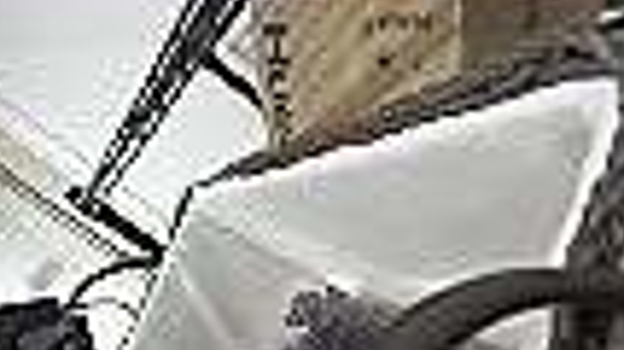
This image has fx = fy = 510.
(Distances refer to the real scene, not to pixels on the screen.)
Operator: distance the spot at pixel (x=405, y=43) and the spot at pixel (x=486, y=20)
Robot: Looks like 2.3 in.
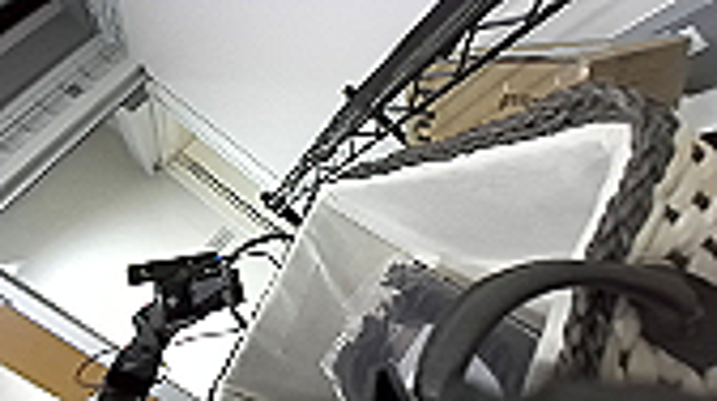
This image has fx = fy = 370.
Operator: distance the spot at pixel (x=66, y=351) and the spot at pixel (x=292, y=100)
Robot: Looks like 47.0 in.
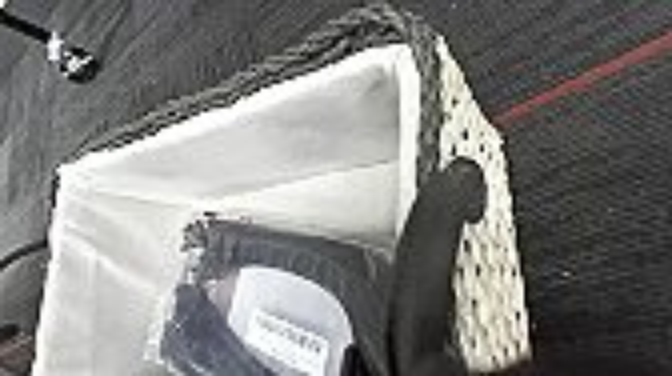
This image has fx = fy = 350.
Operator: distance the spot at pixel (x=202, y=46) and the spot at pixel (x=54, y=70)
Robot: Looks like 26.8 in.
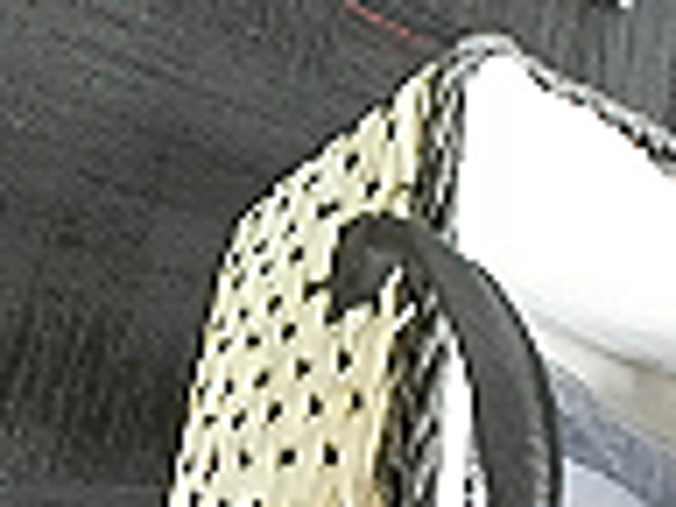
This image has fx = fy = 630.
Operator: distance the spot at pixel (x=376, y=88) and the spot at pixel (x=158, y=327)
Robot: Looks like 15.3 in.
